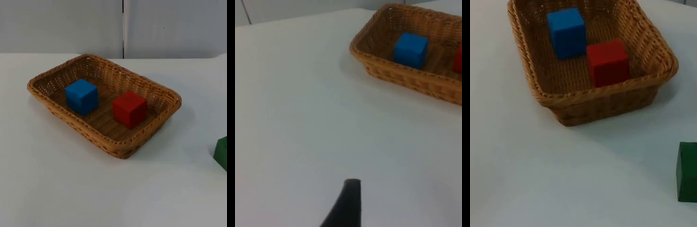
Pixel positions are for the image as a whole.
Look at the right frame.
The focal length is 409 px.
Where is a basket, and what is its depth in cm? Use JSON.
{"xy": [599, 101], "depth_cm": 52.7}
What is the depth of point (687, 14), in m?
0.728
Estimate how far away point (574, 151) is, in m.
0.529
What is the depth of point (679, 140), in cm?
53.2
